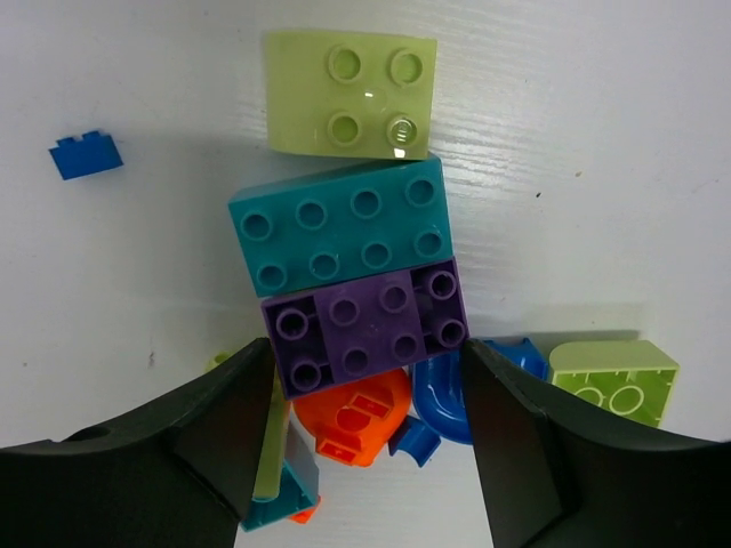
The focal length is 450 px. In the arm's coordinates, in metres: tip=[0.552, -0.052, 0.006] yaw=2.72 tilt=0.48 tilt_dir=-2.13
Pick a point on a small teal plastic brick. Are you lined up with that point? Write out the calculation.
Small teal plastic brick: pixel (367, 219)
Spot straight below the gripper: (365, 344)
Gap right in the image ~ 0.001 m
Gap up in the image ~ 0.042 m
Image right, in the arm's axes = (cos(yaw), sin(yaw)) = (cos(2.72), sin(2.72)) = (-0.912, 0.409)
Image up, in the arm's axes = (-sin(yaw), cos(yaw)) = (-0.409, -0.912)
Move = gap right * image right + gap up * image up = 0.001 * (-0.912, 0.409) + 0.042 * (-0.409, -0.912) = (-0.018, -0.038) m
Target = tip + move = (0.552, -0.052) + (-0.018, -0.038) = (0.534, -0.090) m
Length of the move = sqrt((-0.018)**2 + (-0.038)**2) = 0.042 m
Lined up (within 0.02 m)? 0.042 >= 0.02, so no
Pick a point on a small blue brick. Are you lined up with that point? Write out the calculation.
Small blue brick: pixel (89, 154)
Spot straight below the gripper: (365, 344)
Gap right in the image ~ -0.081 m
Gap up in the image ~ 0.061 m
Image right, in the arm's axes = (cos(yaw), sin(yaw)) = (cos(2.72), sin(2.72)) = (-0.912, 0.409)
Image up, in the arm's axes = (-sin(yaw), cos(yaw)) = (-0.409, -0.912)
Move = gap right * image right + gap up * image up = -0.081 * (-0.912, 0.409) + 0.061 * (-0.409, -0.912) = (0.049, -0.089) m
Target = tip + move = (0.552, -0.052) + (0.049, -0.089) = (0.601, -0.141) m
Length of the move = sqrt(0.049**2 + (-0.089)**2) = 0.102 m
Lined up (within 0.02 m)? 0.102 >= 0.02, so no
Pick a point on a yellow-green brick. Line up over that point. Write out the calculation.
Yellow-green brick: pixel (348, 94)
Spot straight below the gripper: (365, 344)
Gap right in the image ~ -0.004 m
Gap up in the image ~ 0.077 m
Image right, in the arm's axes = (cos(yaw), sin(yaw)) = (cos(2.72), sin(2.72)) = (-0.912, 0.409)
Image up, in the arm's axes = (-sin(yaw), cos(yaw)) = (-0.409, -0.912)
Move = gap right * image right + gap up * image up = -0.004 * (-0.912, 0.409) + 0.077 * (-0.409, -0.912) = (-0.028, -0.072) m
Target = tip + move = (0.552, -0.052) + (-0.028, -0.072) = (0.524, -0.124) m
Length of the move = sqrt((-0.028)**2 + (-0.072)**2) = 0.077 m
Already lined up (within 0.02 m)? 0.077 >= 0.02, so no
